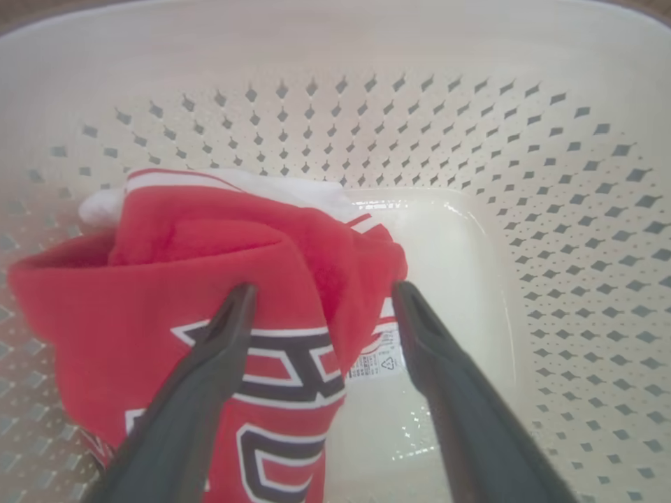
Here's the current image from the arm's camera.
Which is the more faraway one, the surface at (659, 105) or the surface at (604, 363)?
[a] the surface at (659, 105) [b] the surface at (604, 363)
b
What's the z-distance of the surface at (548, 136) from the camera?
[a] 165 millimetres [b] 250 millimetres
a
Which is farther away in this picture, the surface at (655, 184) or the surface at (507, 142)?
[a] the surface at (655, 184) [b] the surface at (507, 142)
b
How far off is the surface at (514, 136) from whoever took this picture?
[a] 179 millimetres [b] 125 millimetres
a
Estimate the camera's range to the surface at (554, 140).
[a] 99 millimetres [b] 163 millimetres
b
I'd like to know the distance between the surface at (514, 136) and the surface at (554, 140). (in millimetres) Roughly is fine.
20 millimetres
